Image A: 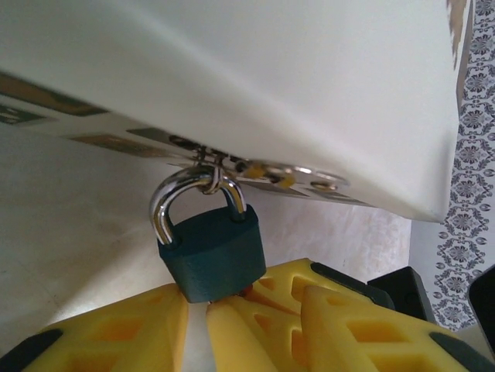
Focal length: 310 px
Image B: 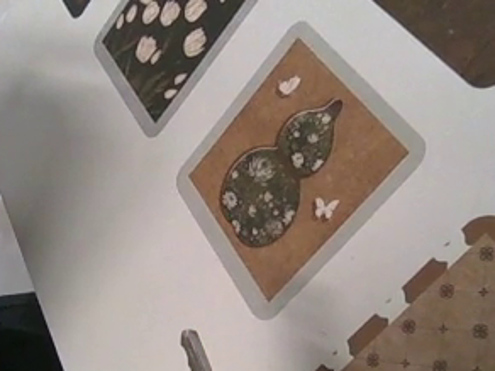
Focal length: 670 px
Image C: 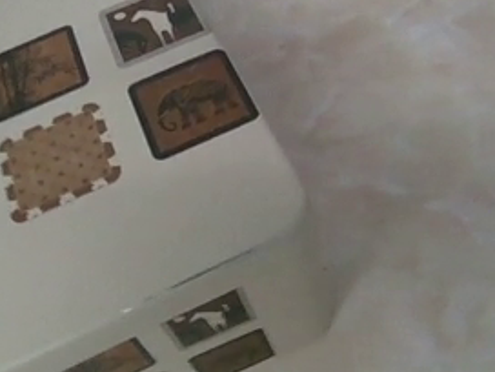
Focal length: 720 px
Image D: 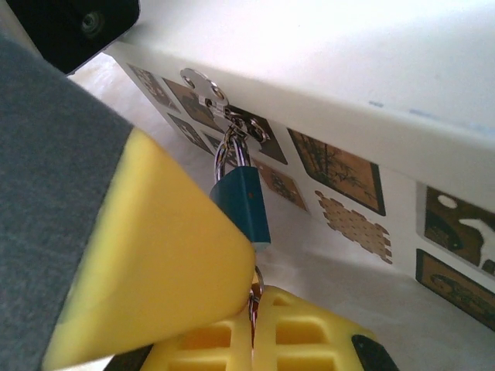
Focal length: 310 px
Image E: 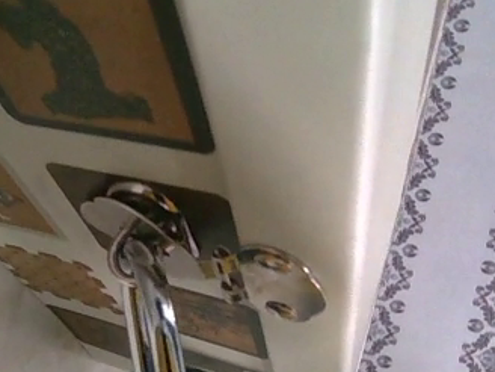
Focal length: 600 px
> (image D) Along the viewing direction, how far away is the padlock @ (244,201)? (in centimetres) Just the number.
8.8
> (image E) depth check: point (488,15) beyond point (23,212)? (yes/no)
Yes
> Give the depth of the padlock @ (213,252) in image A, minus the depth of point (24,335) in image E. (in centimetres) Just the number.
-8.1
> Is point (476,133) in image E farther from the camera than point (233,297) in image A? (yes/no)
Yes
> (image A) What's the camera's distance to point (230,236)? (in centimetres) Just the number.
7.1
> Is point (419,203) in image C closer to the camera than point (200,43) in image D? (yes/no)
No
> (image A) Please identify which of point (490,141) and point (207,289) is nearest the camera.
point (207,289)
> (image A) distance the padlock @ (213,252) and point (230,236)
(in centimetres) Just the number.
0.5
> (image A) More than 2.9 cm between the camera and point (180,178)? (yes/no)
Yes
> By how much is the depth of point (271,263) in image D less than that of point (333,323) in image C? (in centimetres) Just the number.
15.9
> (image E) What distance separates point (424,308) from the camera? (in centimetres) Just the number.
62.8
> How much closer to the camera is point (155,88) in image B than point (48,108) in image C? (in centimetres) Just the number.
12.7
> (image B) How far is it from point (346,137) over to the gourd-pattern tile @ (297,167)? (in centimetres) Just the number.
0.9
